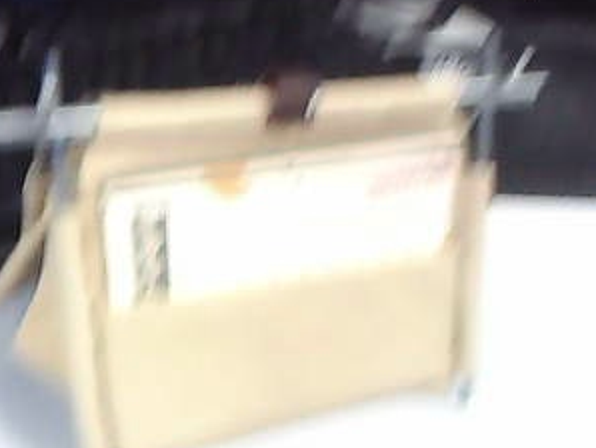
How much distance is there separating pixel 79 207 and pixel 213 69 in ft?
0.863

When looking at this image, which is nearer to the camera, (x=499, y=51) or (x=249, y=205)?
(x=249, y=205)

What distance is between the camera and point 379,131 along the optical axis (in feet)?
1.321

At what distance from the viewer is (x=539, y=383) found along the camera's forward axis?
47.4 centimetres

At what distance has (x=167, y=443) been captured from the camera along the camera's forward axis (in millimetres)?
391

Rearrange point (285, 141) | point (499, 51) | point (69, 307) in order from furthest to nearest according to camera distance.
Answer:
point (499, 51) → point (285, 141) → point (69, 307)

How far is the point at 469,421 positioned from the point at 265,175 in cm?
16.9

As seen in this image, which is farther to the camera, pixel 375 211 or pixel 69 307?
pixel 375 211

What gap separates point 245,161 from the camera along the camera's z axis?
367 mm

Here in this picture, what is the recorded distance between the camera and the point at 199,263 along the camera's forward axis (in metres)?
0.372

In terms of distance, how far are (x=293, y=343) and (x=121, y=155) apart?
120mm

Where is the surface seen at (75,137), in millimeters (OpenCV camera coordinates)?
(-83, -33, 339)

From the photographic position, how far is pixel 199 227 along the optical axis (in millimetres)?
367

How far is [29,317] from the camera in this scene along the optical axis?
369 mm

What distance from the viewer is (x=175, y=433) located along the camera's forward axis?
0.391 m

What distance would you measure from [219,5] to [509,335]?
1.016 feet

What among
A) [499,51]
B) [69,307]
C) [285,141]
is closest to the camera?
[69,307]

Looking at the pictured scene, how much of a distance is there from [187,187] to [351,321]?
0.107 meters

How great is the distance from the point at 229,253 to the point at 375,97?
0.094 m

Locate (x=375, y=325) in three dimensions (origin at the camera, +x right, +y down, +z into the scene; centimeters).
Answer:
(3.6, 4.7, 42.2)

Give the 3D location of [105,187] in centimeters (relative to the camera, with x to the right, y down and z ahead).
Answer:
(-7.3, -1.4, 34.2)

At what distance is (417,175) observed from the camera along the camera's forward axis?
0.409 m
